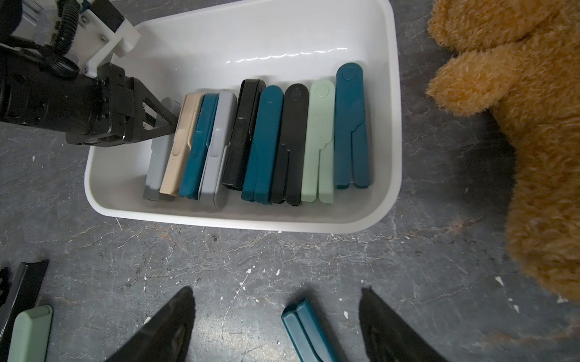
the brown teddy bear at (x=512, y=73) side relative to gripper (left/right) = right
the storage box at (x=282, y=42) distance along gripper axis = 26.0 centimetres
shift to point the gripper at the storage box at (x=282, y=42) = right by 0.2 centimetres / up by 12.3 centimetres
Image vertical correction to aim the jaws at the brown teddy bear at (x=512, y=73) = up
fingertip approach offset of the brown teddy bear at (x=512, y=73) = 13.9 centimetres
